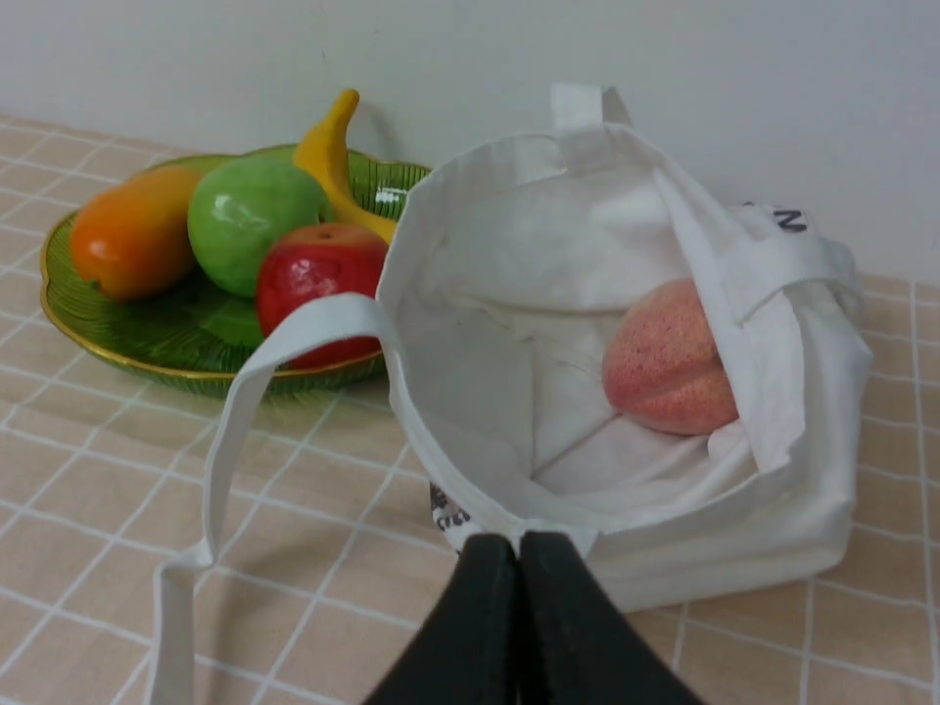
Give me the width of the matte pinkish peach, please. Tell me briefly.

Something like 5.6 cm.

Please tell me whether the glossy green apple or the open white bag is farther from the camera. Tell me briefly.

The glossy green apple.

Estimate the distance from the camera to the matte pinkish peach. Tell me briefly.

It's 40.2 cm away.

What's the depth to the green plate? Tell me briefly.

The camera is 49.3 cm from the green plate.

